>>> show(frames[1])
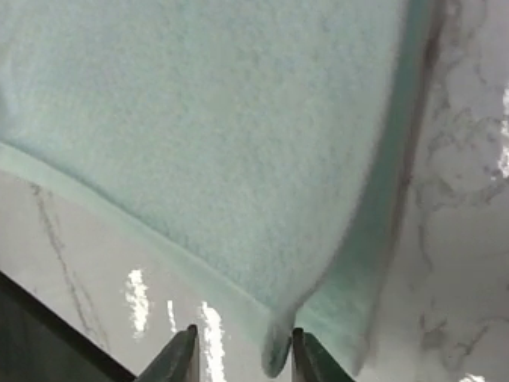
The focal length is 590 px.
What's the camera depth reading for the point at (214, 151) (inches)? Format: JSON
{"answer_in": 7.0}
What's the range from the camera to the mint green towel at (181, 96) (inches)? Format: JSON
{"answer_in": 7.1}
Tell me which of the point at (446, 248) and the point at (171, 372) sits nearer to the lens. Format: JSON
{"answer": "point at (171, 372)"}
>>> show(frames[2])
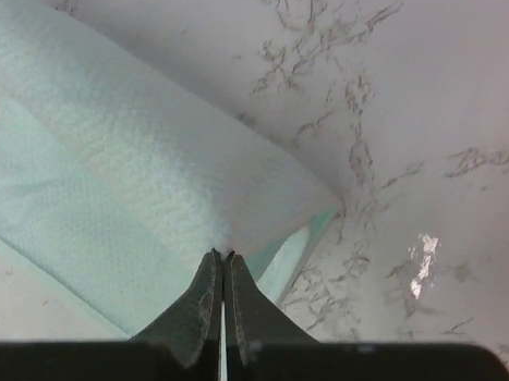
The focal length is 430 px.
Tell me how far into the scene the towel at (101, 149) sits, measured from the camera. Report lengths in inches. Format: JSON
{"answer_in": 6.4}
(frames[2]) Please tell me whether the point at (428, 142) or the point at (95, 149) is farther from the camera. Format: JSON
{"answer": "point at (428, 142)"}
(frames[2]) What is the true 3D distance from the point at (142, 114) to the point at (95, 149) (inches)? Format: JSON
{"answer_in": 0.9}
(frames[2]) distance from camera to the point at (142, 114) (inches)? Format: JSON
{"answer_in": 6.5}
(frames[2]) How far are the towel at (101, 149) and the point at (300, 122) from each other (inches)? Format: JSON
{"answer_in": 4.3}
